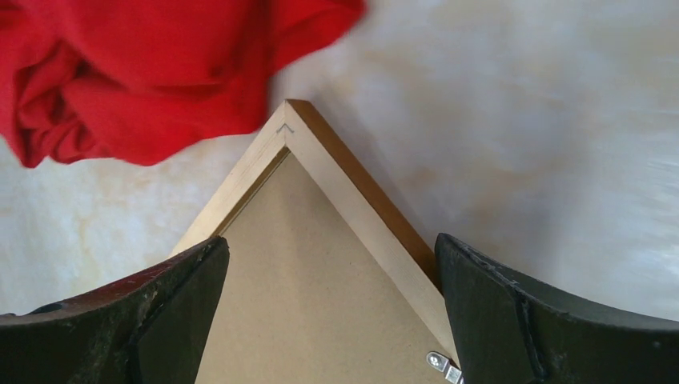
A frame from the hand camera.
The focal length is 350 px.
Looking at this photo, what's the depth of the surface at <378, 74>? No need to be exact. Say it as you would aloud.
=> Six inches.
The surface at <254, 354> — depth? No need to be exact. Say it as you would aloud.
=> Nine inches.
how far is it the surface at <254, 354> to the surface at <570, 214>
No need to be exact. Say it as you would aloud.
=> Eight inches.
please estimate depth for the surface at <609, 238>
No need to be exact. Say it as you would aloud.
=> Five inches.
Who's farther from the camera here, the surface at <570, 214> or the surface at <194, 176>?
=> The surface at <194, 176>.
